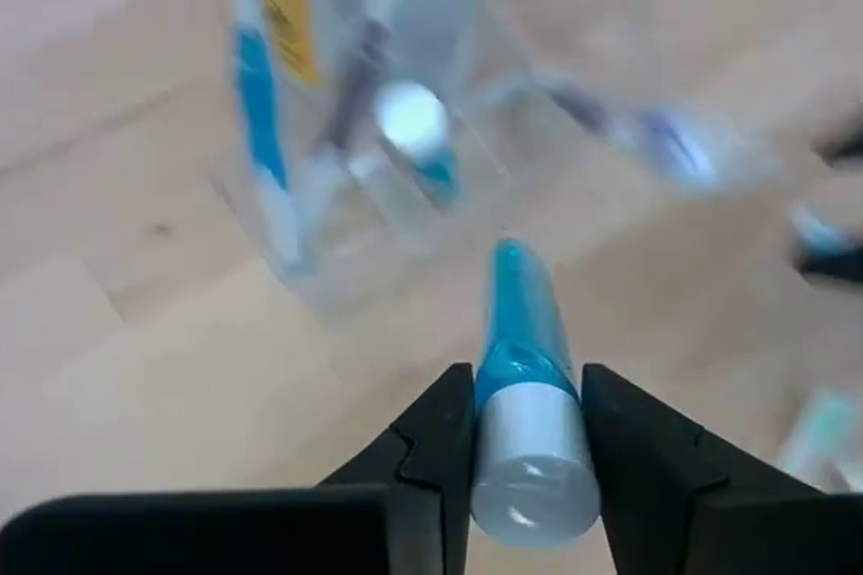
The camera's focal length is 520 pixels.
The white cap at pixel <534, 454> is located 3.2 centimeters from the end effector's fingertips.
